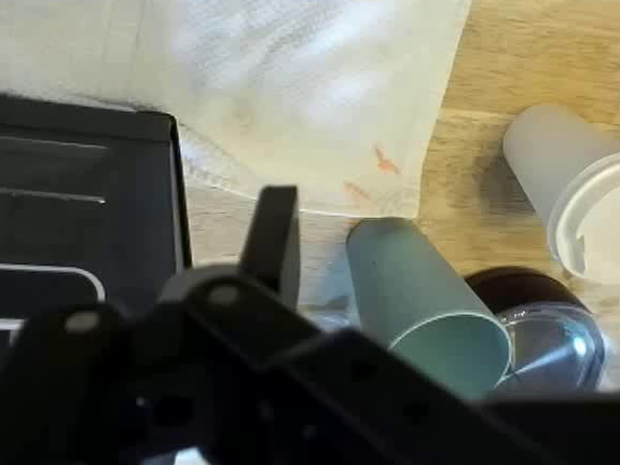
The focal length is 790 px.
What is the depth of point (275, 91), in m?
0.485
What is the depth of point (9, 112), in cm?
41.9
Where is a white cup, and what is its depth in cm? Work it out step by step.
Pixel: (606, 193)
Edges: (554, 258), (616, 139)
Size in pixels = sqrt((616 - 554)^2 + (258 - 139)^2) = 134 px
Physical size: about 8.1 cm
Depth = focal length * physical size / size in pixels = 790 * 8.1 / 134 = 47.8 cm
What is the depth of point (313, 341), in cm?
9.8
